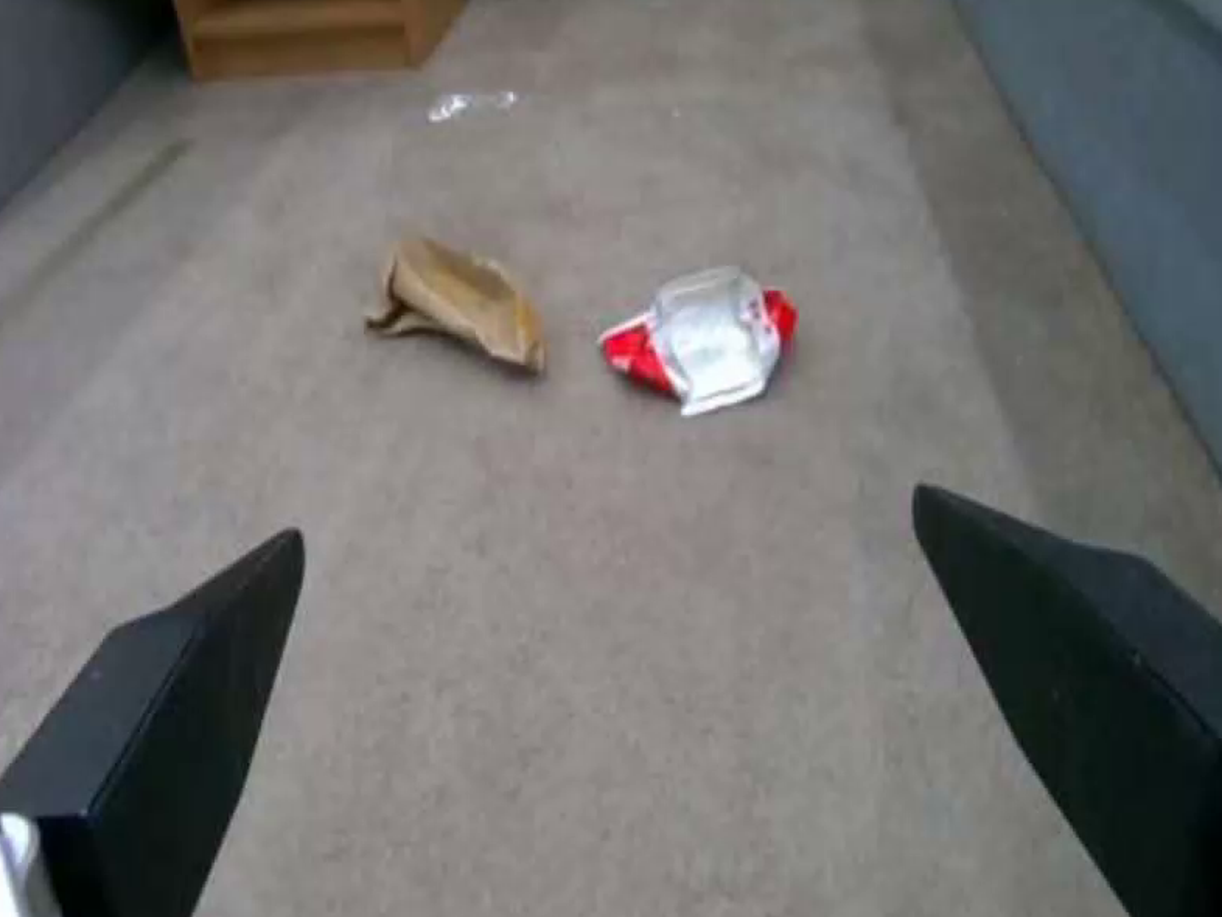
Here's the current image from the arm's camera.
Can I get the width of the red-and-white wrapper? Tell me briefly. Best guess: 4.1 in.
Roughly how far is the tan paper wad from the red-and-white wrapper in the actual scene? Tell me briefly. Around 8.2 in, point to point.
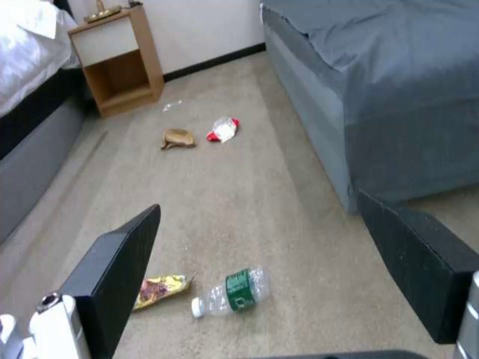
Roughly how far is the tan paper wad from the green label in the actual scene? Tell me briefly. Around 29.1 in, point to point.
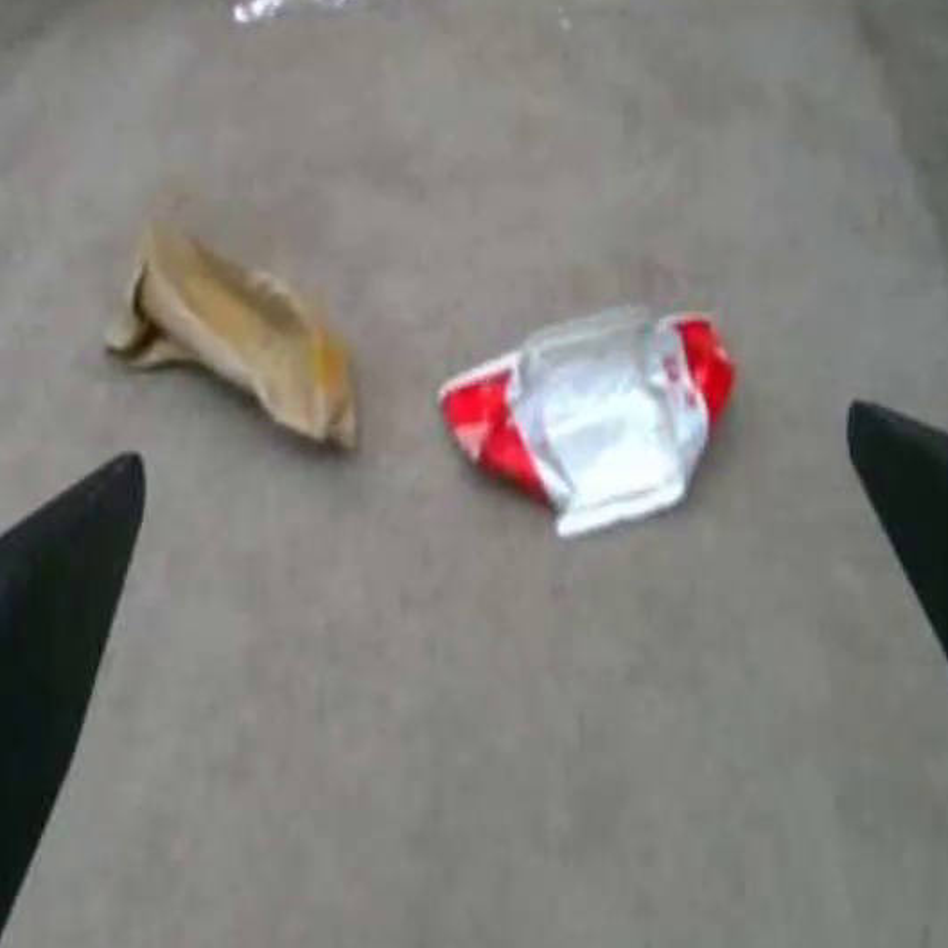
Roughly how far is the crumpled tan paper wad from the red-and-white wrapper in the actual scene? Tell me briefly. Around 8.1 in, point to point.
